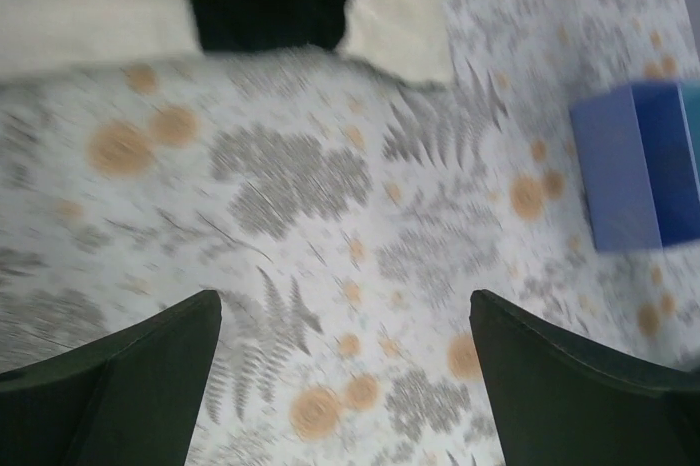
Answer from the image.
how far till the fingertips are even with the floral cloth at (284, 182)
170 mm.
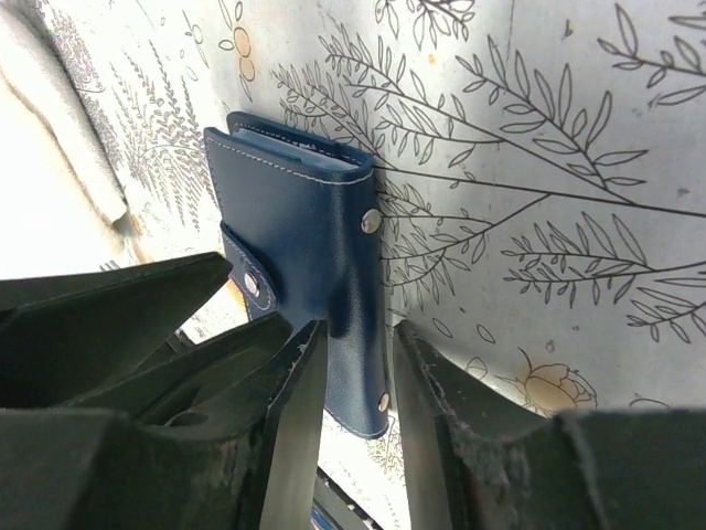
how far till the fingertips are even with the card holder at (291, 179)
22 mm.
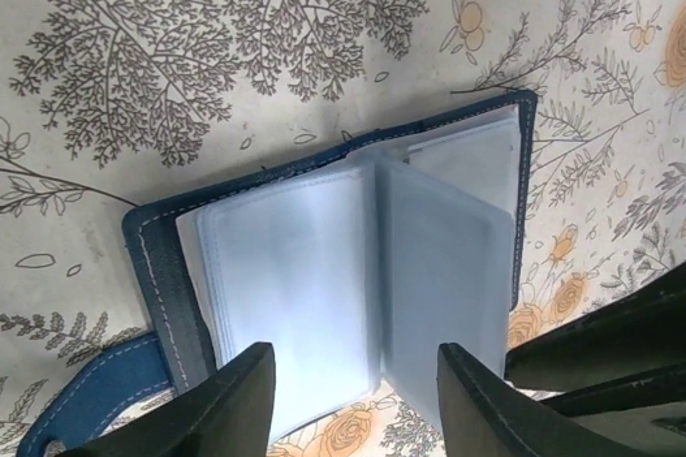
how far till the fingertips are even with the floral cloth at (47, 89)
33 mm.
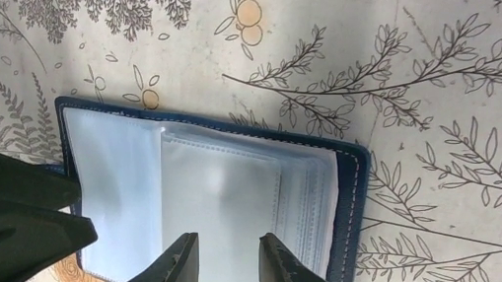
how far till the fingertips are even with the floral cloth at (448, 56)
31 mm.
